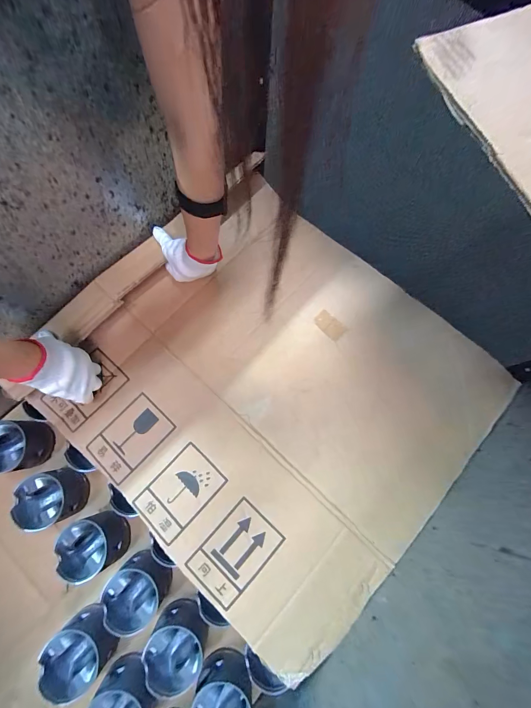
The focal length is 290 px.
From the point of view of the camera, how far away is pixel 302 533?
1.439ft

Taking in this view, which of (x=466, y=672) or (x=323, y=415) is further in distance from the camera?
(x=323, y=415)

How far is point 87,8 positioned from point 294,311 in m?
0.431

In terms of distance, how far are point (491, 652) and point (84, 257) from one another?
707 mm

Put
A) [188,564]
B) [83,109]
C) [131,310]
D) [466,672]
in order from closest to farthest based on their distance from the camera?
[466,672] < [83,109] < [188,564] < [131,310]

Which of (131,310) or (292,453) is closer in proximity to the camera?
(292,453)

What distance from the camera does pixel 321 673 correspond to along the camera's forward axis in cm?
38.7

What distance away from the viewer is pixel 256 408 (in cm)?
49.2

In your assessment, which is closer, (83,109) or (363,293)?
(83,109)

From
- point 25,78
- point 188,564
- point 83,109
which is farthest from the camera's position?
point 188,564

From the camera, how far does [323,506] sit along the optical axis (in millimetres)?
447

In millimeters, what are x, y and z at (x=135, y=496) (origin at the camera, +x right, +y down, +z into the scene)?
(-212, 232, 447)

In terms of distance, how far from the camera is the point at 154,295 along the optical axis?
558mm

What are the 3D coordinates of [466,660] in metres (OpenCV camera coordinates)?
(0.195, 0.299, 0.270)

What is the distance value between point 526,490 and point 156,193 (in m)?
0.707

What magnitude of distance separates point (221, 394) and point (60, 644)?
1.450 ft

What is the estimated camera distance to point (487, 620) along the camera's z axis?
28.2cm

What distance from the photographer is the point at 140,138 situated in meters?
0.421

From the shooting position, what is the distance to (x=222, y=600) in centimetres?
40.3

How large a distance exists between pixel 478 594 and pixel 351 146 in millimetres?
648

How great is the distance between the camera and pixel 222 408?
0.491m

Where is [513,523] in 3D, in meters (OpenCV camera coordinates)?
(0.304, 0.209, 0.350)

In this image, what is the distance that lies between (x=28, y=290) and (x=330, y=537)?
1.977 ft
